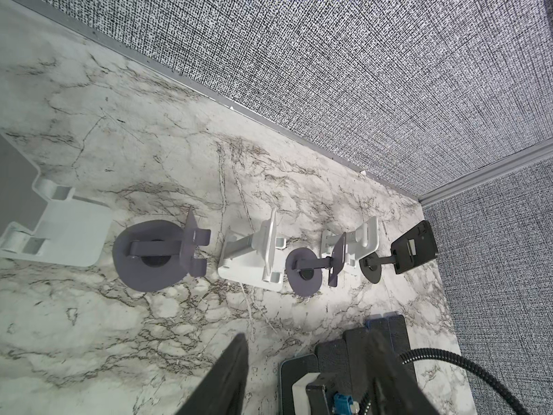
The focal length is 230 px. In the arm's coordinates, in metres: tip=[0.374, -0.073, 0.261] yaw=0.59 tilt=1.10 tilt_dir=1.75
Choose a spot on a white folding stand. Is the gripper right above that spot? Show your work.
White folding stand: pixel (246, 263)
Where the gripper would land: (167, 347)
Gap right in the picture ≈ 0.081 m
Gap up in the picture ≈ 0.107 m
Picture right, in the arm's axes = (cos(yaw), sin(yaw)) = (cos(0.59), sin(0.59)) = (0.831, 0.556)
Picture up, in the arm's axes = (-sin(yaw), cos(yaw)) = (-0.556, 0.831)
Move = gap right × picture right + gap up × picture up = 0.081 × (0.831, 0.556) + 0.107 × (-0.556, 0.831) = (0.008, 0.134) m
New position = tip + move = (0.374, -0.073) + (0.008, 0.134) = (0.382, 0.061) m
Distance to move = √(0.008² + 0.134²) = 0.134 m
Lined up (within 0.02 m)? 0.134 ≥ 0.02, so no
